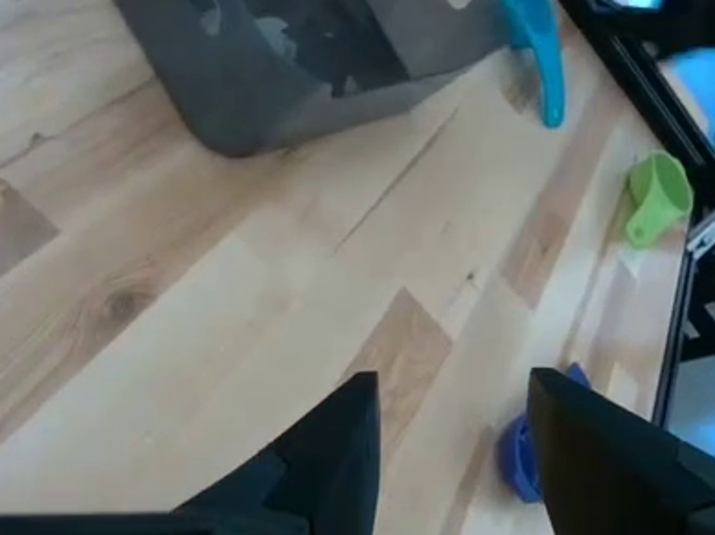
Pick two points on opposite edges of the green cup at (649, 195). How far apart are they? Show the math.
Physical span ≈ 6.3 cm
Edges: (631, 173), (672, 223)
Span in pixels = √((672 − 631)² + (223 − 173)²) = 65 px
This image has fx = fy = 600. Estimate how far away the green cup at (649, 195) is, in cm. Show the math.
Depth = focal length × physical span ÷ span in pixels = 600 × 6.3 ÷ 65 = 58.2 cm
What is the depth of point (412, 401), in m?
0.32
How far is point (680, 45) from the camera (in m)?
0.46
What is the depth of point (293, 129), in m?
0.29
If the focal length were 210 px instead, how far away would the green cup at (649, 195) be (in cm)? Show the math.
Depth = focal length × physical span ÷ span in pixels = 210 × 6.3 ÷ 65 = 20.4 cm
